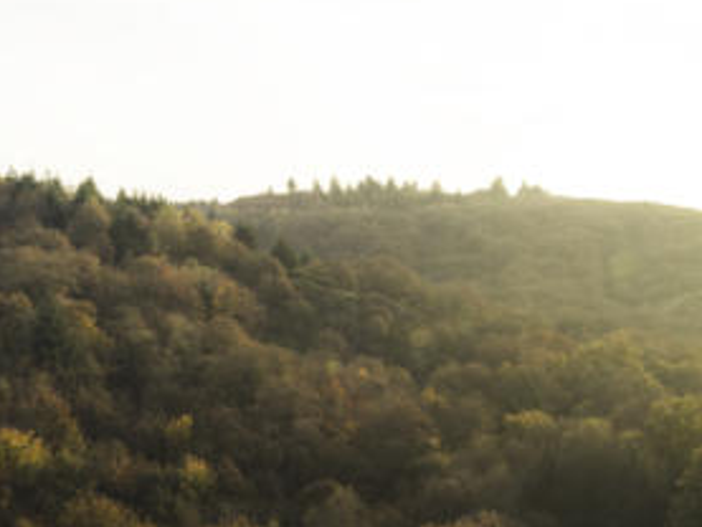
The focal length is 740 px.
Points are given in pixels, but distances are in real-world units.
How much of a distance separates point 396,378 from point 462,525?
25.5 m

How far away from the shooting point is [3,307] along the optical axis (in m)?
57.8

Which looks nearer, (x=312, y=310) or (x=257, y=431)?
(x=257, y=431)

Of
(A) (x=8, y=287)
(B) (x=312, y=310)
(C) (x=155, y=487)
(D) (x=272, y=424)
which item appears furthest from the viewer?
(B) (x=312, y=310)

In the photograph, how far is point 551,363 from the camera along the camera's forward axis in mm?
65159

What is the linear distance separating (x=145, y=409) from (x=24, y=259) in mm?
21921

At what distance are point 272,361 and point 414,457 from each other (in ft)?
51.6

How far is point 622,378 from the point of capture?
203 ft

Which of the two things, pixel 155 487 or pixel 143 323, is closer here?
pixel 155 487

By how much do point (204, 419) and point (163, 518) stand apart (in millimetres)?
10977

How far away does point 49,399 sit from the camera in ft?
163

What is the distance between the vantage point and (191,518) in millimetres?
41498

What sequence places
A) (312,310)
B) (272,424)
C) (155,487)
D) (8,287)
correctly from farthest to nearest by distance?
1. (312,310)
2. (8,287)
3. (272,424)
4. (155,487)

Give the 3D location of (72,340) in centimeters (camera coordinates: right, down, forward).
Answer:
(-2098, 609, 5565)

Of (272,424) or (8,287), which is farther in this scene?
(8,287)

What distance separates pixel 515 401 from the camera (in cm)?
6084

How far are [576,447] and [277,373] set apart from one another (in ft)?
77.3

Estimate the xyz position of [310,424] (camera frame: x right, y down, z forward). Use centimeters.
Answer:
(-288, 1164, 5165)

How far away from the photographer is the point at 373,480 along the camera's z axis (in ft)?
162

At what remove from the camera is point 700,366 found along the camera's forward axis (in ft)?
226

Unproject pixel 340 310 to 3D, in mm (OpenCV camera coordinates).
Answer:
(-1042, 5247, 76872)

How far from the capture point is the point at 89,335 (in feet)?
189

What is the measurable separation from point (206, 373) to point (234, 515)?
16.6 m
